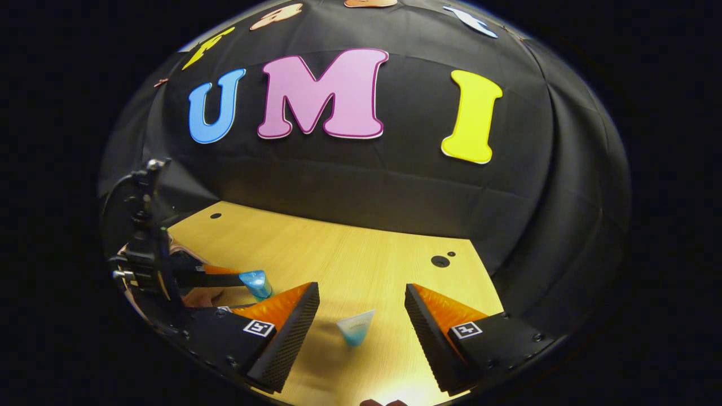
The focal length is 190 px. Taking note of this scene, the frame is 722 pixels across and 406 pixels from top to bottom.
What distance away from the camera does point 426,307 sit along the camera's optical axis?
0.101 metres

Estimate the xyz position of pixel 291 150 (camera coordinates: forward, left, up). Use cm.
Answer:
(49.0, 21.2, 19.6)

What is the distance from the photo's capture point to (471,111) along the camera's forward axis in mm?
363

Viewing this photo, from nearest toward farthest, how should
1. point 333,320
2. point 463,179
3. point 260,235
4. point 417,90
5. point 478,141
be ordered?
point 333,320 < point 417,90 < point 478,141 < point 463,179 < point 260,235

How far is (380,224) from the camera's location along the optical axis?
604 millimetres

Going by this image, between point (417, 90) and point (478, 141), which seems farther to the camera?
point (478, 141)

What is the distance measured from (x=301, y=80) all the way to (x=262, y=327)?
1.881 ft

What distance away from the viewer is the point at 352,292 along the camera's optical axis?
359mm

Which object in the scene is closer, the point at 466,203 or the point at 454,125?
the point at 454,125

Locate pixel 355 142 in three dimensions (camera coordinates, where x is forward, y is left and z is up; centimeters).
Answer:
(45.6, 1.8, 19.8)

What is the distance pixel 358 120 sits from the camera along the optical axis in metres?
0.420

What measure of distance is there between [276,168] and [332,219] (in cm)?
27.6

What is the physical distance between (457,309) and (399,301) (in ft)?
0.948

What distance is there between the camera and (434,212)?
541 millimetres

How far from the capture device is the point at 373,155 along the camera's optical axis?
0.472 meters

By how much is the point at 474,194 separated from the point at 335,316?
20.85 inches

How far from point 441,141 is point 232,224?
776mm

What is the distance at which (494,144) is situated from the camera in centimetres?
39.5

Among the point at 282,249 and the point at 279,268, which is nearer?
the point at 279,268

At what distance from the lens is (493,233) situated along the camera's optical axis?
0.543 m

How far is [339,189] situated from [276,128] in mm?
296

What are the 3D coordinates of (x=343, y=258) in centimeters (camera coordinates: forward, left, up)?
(46.7, 5.0, -15.5)

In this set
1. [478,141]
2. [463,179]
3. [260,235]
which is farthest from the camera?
[260,235]
